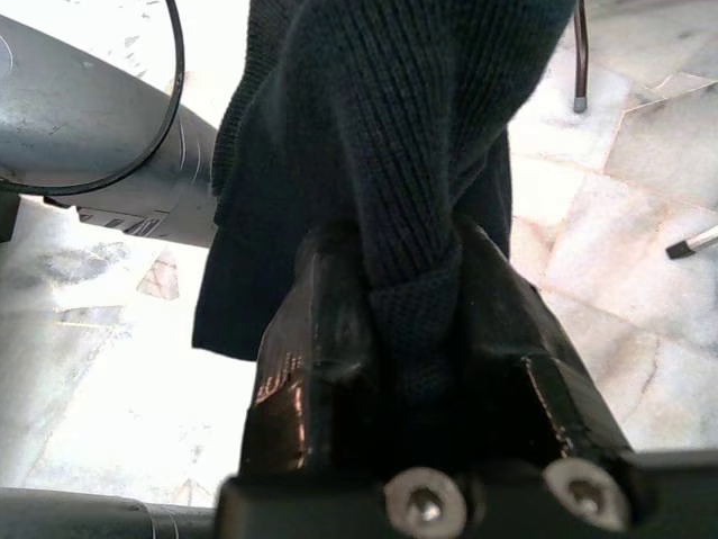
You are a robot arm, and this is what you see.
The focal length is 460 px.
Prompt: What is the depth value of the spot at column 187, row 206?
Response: The spot at column 187, row 206 lies at roughly 28.7 cm from the camera.

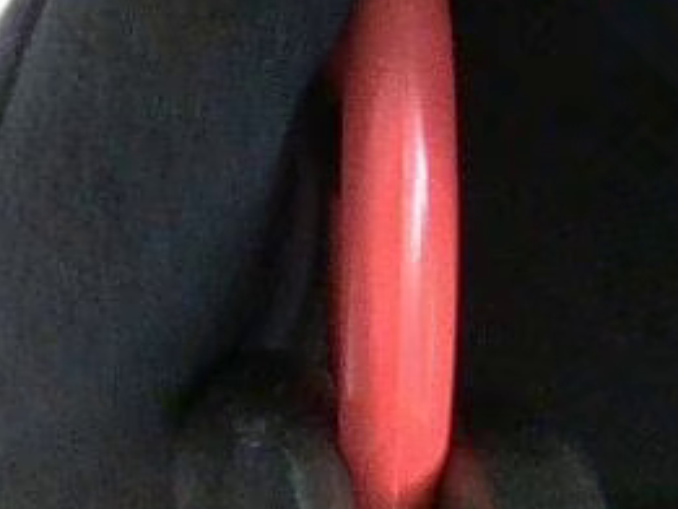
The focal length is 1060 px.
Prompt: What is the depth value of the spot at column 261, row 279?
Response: The spot at column 261, row 279 lies at roughly 8.9 cm from the camera.

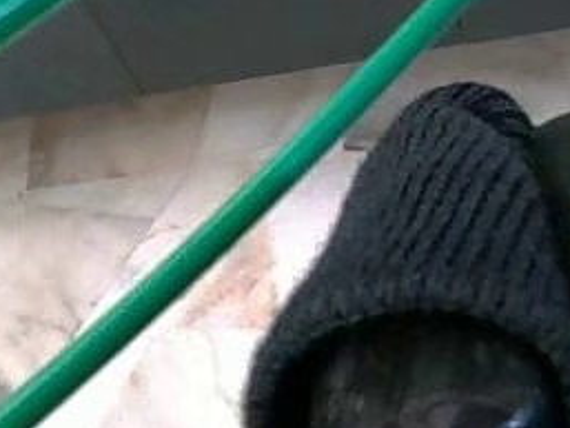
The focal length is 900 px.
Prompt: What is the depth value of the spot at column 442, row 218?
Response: The spot at column 442, row 218 lies at roughly 6.8 cm from the camera.

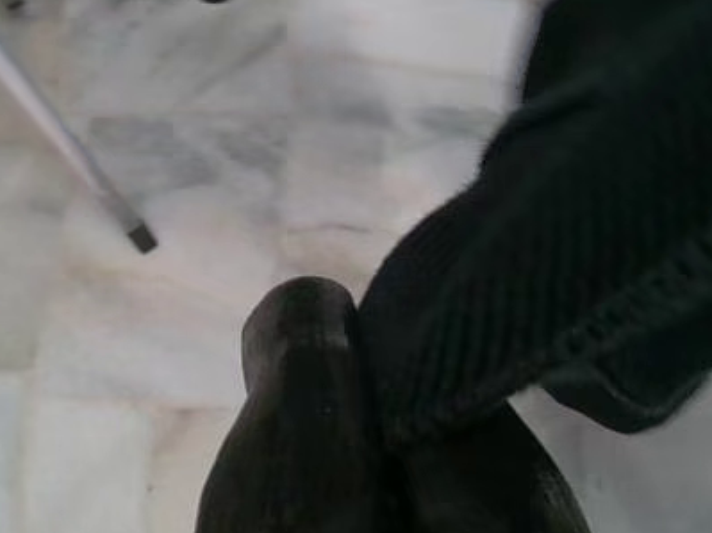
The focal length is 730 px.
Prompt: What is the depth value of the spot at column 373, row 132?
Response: The spot at column 373, row 132 lies at roughly 83.3 cm from the camera.

